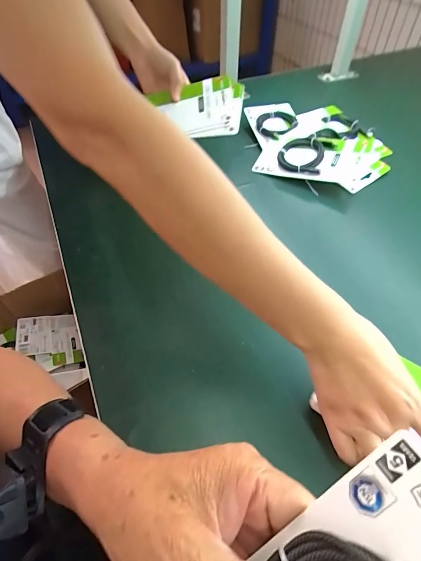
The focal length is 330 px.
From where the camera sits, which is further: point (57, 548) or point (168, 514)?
point (57, 548)

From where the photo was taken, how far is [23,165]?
676 millimetres

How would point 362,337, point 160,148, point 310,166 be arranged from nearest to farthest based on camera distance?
point 160,148
point 362,337
point 310,166

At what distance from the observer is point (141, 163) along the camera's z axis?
0.761ft

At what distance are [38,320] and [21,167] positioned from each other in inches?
14.10

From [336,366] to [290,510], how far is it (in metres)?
0.129

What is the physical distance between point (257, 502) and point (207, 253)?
0.553 ft

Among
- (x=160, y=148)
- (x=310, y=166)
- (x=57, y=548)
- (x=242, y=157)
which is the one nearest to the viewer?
(x=160, y=148)

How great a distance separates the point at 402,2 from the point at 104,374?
3.065 feet

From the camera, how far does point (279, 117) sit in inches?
25.91

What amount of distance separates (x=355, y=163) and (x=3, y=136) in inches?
25.52

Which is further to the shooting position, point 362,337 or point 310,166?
point 310,166

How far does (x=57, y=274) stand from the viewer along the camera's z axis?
796mm

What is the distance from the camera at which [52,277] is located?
795 mm

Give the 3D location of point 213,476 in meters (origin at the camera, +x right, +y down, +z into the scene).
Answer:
(0.002, 0.103, 0.175)

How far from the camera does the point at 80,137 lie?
0.238 metres

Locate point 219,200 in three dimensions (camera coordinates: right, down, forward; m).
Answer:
(0.006, -0.056, 0.235)

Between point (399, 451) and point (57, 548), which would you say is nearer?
point (399, 451)

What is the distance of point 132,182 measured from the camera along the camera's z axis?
0.805ft

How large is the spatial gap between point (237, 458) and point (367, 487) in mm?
65

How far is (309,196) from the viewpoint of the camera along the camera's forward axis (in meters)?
0.548

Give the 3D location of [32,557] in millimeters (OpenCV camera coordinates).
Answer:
(-166, 258, 311)

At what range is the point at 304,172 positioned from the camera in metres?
0.552
